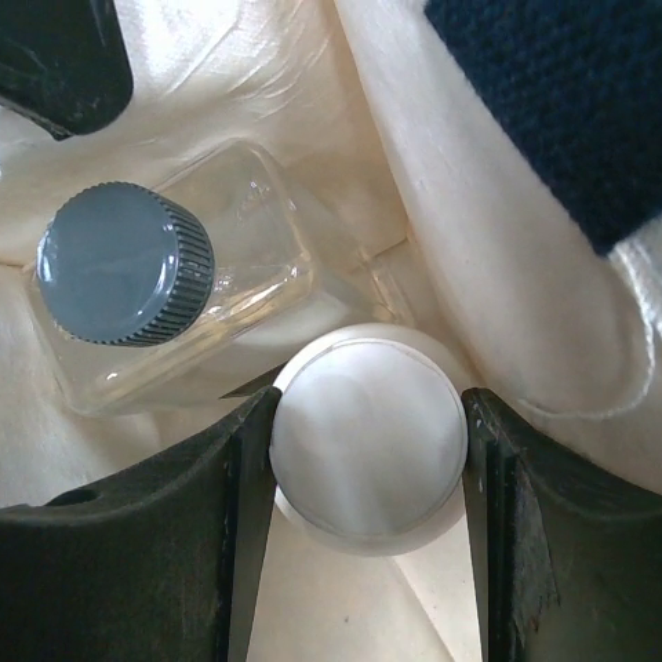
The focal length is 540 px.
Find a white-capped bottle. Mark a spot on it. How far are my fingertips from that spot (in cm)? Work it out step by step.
Where the fingertips would meet: at (375, 397), depth ≈ 14.9 cm
White-capped bottle: at (363, 469), depth ≈ 12.3 cm
Forward = object depth − fingertip depth = 12.3 − 14.9 = -2.6 cm
Right of the fingertips ≈ -0.1 cm
Down from the fingertips ≈ 1.3 cm
Distance = √(forward² + right² + down²) = √((-2.6)² + (-0.1)² + 1.3²) = 2.9 cm
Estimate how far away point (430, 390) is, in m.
0.124
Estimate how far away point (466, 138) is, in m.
0.080
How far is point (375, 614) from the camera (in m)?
0.261
